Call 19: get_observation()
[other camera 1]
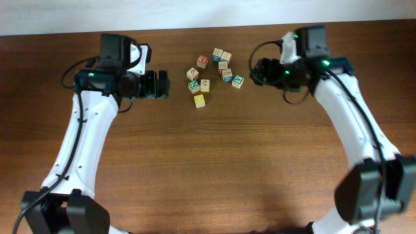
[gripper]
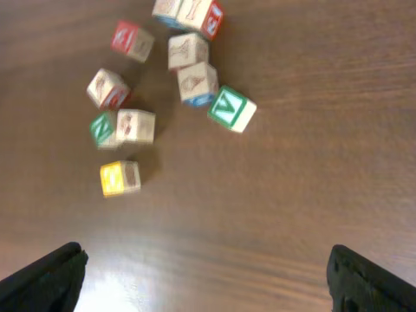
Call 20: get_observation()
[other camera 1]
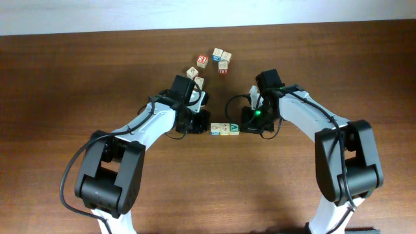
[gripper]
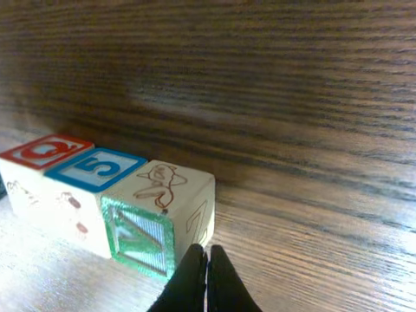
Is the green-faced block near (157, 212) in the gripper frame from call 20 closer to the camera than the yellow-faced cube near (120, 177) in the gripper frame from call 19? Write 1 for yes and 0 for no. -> 1
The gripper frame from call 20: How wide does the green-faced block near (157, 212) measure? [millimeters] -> 41
